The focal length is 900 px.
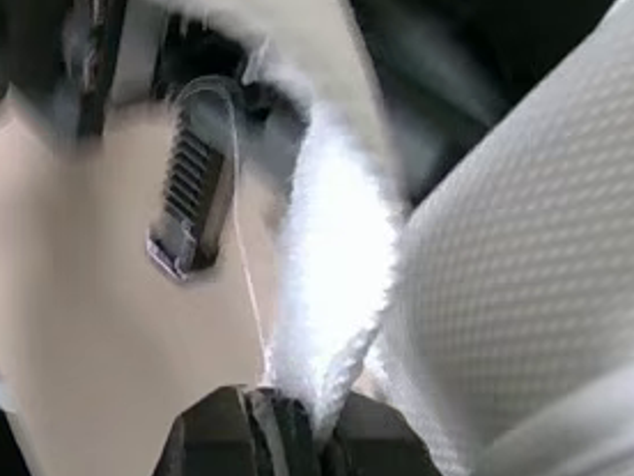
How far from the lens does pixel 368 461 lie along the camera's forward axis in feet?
0.24

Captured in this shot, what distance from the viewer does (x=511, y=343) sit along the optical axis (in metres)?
0.09

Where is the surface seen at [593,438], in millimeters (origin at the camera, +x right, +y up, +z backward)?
(23, -17, -78)

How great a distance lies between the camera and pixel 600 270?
0.278 feet

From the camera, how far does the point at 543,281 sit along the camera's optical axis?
0.09 metres

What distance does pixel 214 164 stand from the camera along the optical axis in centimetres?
15.4

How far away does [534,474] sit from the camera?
0.261 ft

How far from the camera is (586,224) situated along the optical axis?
3.43 inches

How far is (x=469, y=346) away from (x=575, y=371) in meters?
0.01

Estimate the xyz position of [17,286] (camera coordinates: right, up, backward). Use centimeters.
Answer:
(-8.7, -1.4, -25.4)

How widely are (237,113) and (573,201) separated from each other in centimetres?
5.5

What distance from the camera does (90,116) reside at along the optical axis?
0.13 meters

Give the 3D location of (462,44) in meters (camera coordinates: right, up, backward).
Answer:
(0.018, 0.024, -0.121)

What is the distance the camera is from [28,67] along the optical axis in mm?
132
